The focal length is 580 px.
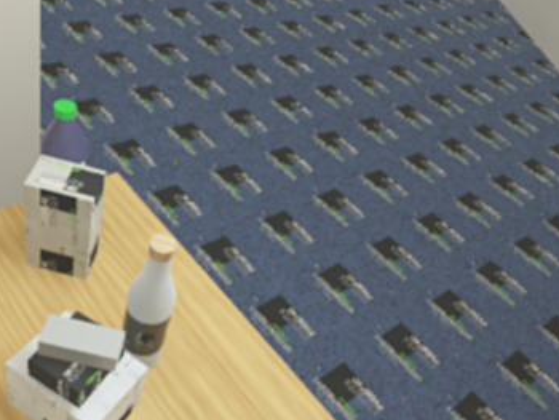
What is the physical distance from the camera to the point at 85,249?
815 mm

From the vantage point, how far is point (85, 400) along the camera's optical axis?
0.622 m

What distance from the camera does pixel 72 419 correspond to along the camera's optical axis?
24.36 inches

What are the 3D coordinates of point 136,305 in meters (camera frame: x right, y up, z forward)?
(-0.173, -0.116, 0.685)

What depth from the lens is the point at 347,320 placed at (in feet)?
6.137

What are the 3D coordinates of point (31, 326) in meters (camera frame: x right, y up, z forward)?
(-0.347, -0.163, 0.775)

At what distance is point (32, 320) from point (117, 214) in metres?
0.254

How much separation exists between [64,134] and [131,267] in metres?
0.230

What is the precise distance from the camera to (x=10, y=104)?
1188mm

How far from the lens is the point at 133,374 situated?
0.670 metres

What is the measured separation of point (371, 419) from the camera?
162.9 centimetres

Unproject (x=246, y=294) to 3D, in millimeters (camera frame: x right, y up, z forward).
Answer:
(-104, -268, 1824)

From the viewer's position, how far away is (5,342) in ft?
2.446

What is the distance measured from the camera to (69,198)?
752 mm
